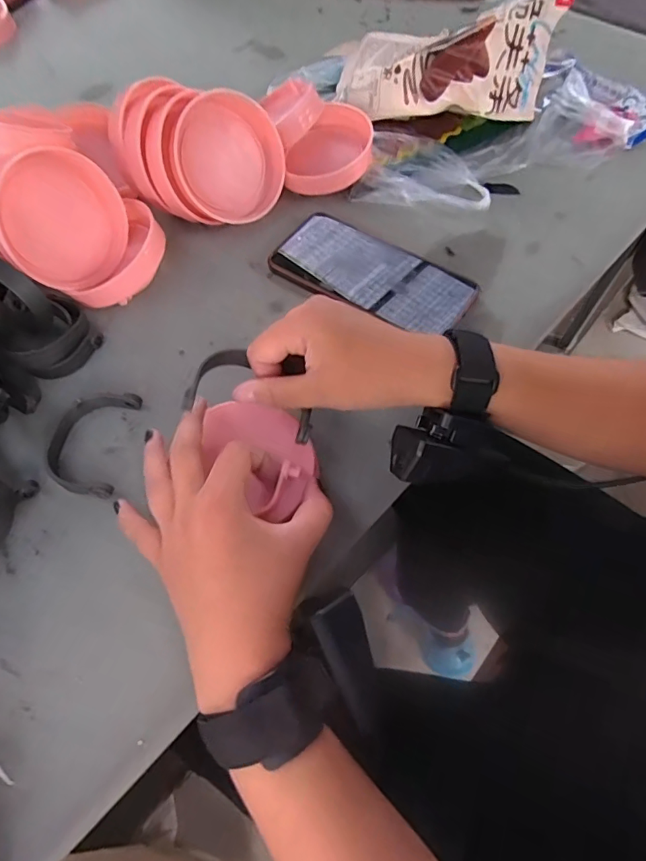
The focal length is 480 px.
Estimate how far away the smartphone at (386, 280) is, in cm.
40.2
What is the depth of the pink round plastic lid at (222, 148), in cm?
41.6
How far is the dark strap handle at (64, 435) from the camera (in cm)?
33.4
